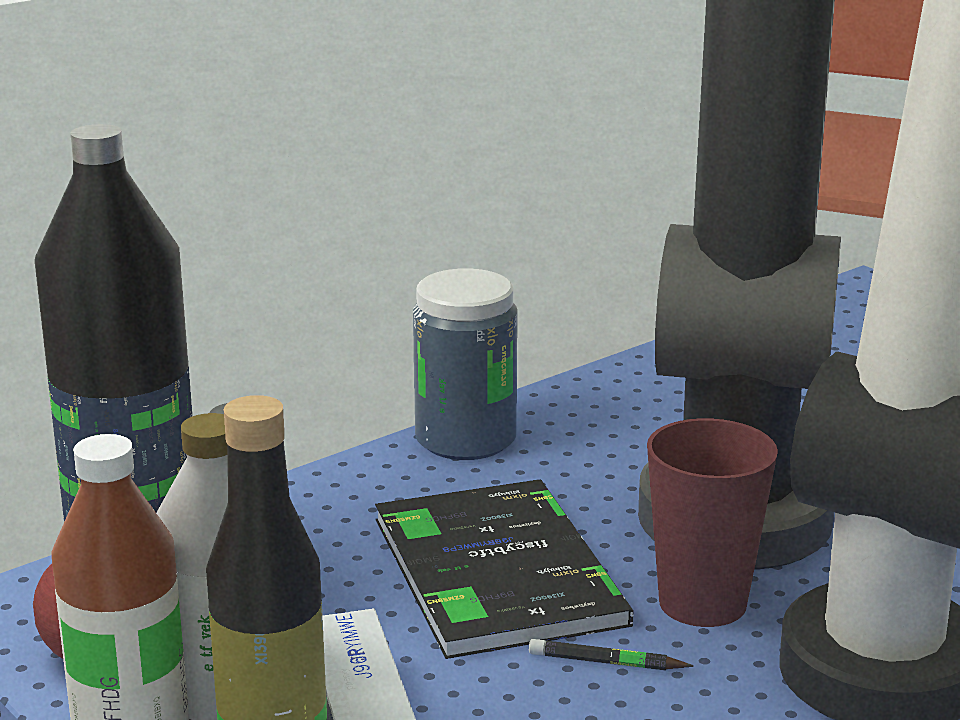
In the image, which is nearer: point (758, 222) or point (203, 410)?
point (758, 222)

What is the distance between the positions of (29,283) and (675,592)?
2601 mm

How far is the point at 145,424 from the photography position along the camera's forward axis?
1098 mm

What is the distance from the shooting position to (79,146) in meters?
1.050

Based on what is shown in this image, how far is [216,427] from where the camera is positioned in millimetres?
971

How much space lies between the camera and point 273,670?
0.930 meters

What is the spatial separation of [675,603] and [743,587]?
4.4 cm

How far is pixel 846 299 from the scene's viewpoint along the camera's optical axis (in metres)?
1.628

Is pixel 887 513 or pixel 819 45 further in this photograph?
pixel 819 45

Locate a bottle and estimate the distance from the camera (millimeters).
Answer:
(264, 581), 910 millimeters

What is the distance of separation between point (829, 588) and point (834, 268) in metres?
0.209

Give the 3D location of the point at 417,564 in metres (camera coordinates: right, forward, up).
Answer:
(-0.042, 1.179, -0.136)

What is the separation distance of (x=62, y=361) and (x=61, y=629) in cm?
19.5

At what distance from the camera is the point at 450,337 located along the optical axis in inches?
50.97

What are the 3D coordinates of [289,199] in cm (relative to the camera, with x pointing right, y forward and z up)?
(-42.5, 395.6, 35.8)

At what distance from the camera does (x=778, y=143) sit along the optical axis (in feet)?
3.628

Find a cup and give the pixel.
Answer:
(708, 515)

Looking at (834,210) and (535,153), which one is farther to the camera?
(535,153)

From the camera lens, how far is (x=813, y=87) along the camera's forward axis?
1102 millimetres
